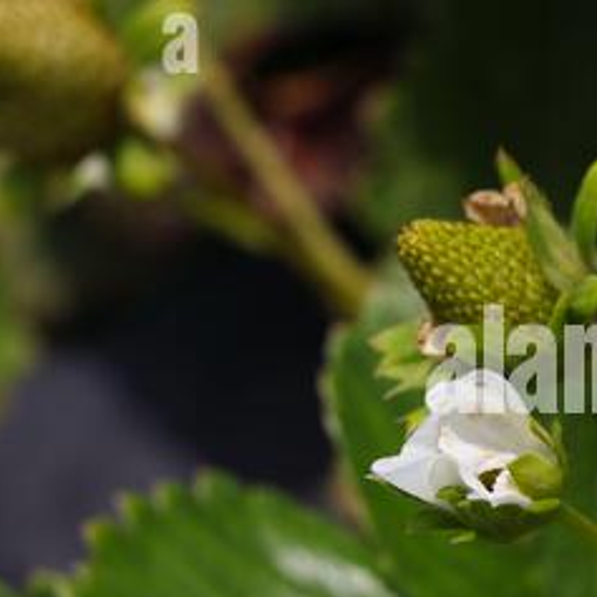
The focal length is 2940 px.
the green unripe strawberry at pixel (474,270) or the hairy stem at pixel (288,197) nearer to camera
The green unripe strawberry, it seems.
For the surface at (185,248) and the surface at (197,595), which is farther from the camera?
That would be the surface at (185,248).
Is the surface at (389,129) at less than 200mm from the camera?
Nope
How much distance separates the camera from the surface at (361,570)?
303mm, roughly.
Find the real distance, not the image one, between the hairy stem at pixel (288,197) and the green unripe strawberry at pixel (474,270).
roughly 134mm
